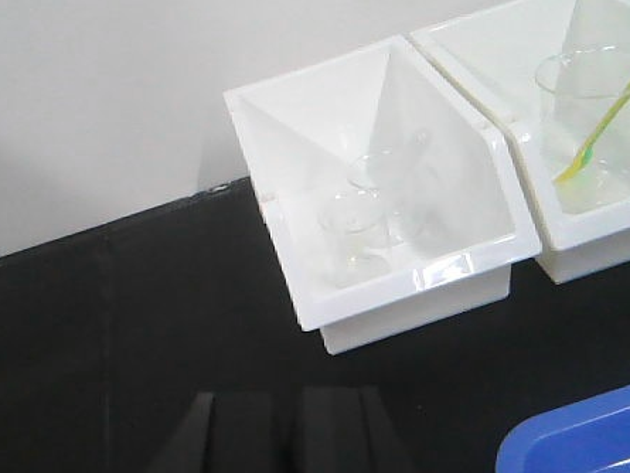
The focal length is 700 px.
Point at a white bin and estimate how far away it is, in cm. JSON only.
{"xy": [306, 122], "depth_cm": 59.8}
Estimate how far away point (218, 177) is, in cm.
68.8
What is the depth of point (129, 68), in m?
0.608
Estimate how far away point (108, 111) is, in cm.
62.6
